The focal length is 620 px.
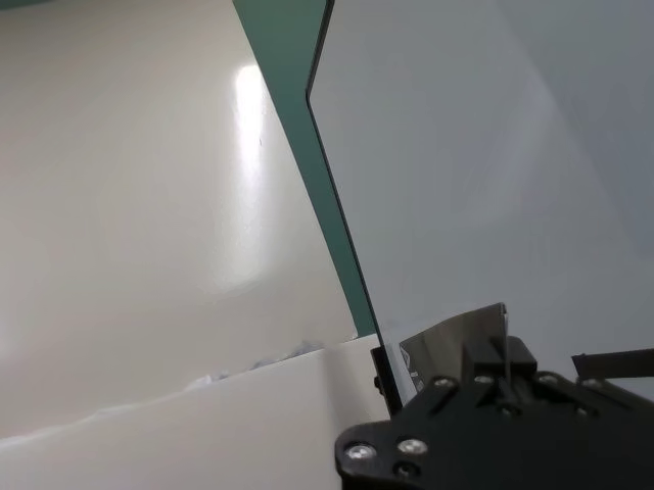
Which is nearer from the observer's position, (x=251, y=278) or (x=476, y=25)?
(x=476, y=25)

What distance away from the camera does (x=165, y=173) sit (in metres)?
1.354

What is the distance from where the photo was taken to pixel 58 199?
1308 millimetres

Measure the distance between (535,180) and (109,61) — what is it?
1.316m

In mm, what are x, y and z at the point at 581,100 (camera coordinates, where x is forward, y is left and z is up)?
(348, -137, 85)

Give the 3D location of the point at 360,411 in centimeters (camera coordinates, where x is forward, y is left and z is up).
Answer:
(102.7, -3.9, -26.3)

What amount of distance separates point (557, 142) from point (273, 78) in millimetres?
1203

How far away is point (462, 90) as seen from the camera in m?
0.472

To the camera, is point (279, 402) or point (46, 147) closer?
point (279, 402)

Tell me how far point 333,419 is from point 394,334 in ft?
0.939

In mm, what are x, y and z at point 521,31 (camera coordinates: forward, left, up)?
(384, -114, 137)

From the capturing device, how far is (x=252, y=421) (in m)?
1.020

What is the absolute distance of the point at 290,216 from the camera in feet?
4.375

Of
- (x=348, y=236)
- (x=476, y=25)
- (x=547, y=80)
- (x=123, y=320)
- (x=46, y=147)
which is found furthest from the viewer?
(x=46, y=147)

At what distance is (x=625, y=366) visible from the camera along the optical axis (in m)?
0.368

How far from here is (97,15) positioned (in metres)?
1.525

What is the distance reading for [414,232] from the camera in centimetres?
64.3

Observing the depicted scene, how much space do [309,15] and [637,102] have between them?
140.1 cm

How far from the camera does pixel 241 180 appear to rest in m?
1.361

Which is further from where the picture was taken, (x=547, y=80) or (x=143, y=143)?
(x=143, y=143)

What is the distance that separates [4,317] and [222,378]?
453 millimetres

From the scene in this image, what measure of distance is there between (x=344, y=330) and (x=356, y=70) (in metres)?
0.664

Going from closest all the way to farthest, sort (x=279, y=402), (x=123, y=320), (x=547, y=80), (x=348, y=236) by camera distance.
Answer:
(x=547, y=80) < (x=348, y=236) < (x=279, y=402) < (x=123, y=320)
